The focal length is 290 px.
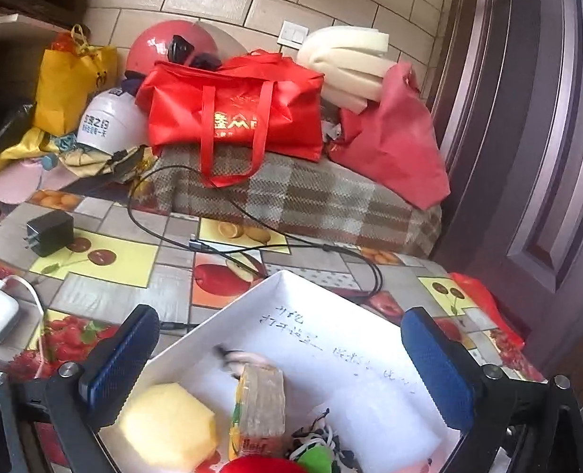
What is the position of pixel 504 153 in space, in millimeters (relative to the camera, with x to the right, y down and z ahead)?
(635, -240, 667)

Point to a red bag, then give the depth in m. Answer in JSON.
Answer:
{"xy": [236, 111], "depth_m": 0.520}

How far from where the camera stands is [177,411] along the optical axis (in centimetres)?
15.9

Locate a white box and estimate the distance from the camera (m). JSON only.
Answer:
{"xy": [283, 285], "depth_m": 0.348}

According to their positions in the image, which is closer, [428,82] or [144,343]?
[144,343]

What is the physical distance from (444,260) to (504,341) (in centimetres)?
40.0

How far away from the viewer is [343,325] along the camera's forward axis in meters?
0.328

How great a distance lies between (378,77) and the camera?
618 millimetres

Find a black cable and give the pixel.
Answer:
(328, 247)

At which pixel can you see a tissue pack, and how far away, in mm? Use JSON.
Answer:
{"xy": [260, 402], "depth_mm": 144}

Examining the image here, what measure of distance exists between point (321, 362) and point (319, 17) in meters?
0.956

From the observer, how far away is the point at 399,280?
1.685 ft

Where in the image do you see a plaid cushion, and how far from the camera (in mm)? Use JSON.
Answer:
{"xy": [307, 199], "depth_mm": 642}

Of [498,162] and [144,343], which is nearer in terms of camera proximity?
[144,343]

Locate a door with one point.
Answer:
[567, 111]

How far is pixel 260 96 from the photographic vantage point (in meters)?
0.513

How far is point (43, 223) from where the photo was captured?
26.6cm

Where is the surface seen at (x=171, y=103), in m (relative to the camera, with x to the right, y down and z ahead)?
(-0.231, -0.258, 0.487)

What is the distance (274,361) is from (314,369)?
4.2cm

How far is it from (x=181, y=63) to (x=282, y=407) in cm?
67.6

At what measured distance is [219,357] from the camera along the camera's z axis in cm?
24.7

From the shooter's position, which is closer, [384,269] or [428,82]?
[384,269]

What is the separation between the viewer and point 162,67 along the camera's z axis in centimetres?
47.8
